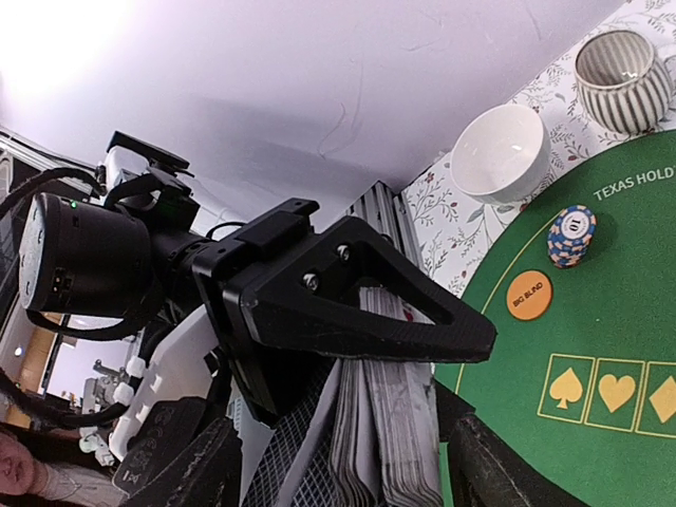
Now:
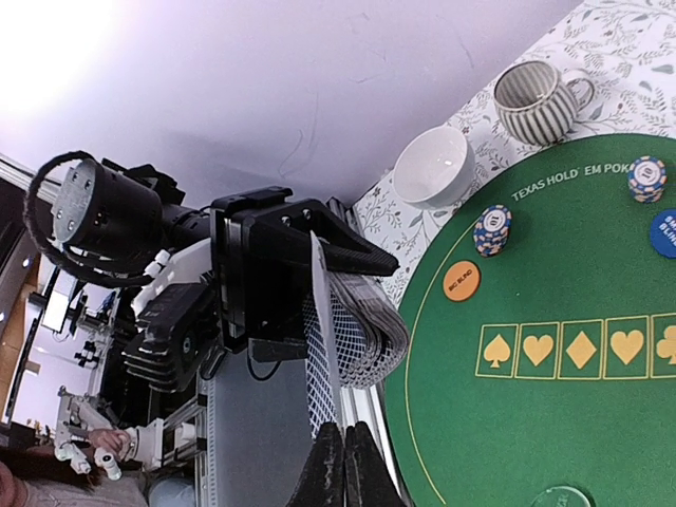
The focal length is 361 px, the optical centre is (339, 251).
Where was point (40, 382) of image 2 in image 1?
[77, 355]
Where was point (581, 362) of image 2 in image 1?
[665, 415]
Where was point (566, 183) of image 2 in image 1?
[660, 183]
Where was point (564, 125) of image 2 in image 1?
[658, 111]
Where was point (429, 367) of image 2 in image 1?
[482, 396]
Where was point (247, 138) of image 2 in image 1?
[282, 113]
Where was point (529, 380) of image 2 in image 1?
[601, 429]
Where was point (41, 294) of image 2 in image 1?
hidden
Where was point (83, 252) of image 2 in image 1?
moved
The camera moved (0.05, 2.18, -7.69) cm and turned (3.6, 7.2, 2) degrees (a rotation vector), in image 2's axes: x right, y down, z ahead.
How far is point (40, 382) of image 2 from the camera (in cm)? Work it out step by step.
Same point in image 1: (77, 355)
Lens distortion: too large to triangulate
Depth ≈ 234.8 cm
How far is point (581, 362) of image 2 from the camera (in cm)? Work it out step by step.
Same point in image 1: (665, 415)
Lens distortion: too large to triangulate
Depth ≈ 26.6 cm
